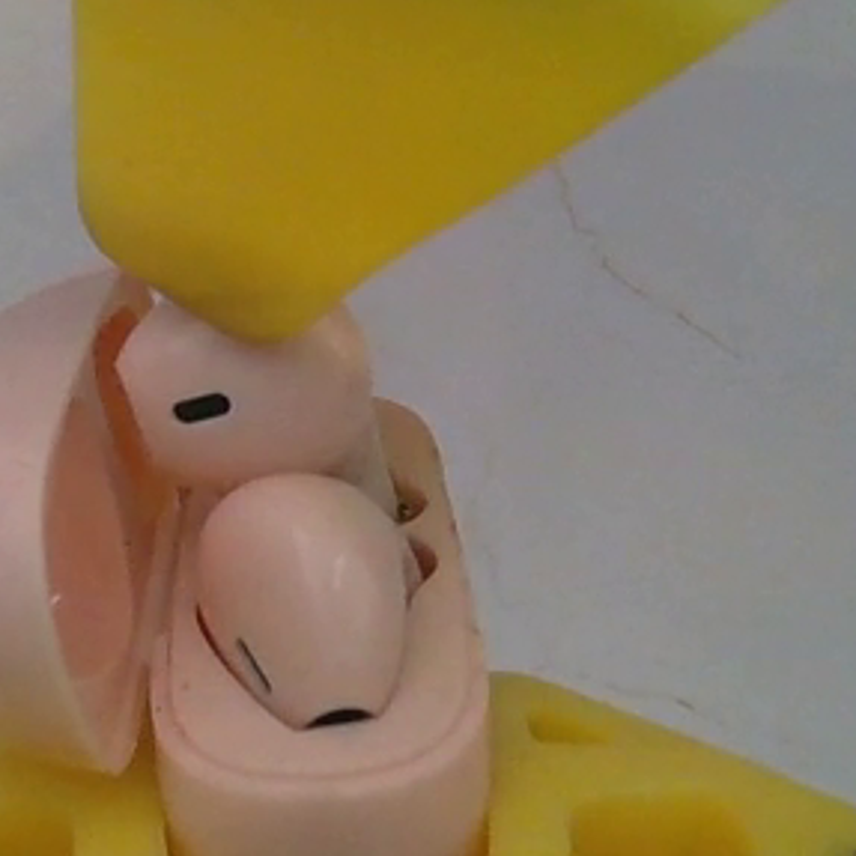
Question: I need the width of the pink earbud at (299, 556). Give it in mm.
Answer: 12 millimeters.

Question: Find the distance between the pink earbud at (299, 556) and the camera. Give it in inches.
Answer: 2.6 inches.

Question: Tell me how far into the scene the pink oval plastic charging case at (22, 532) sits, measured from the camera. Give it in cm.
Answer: 6.0 centimeters.

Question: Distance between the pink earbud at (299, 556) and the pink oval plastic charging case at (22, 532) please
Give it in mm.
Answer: 15 millimeters.

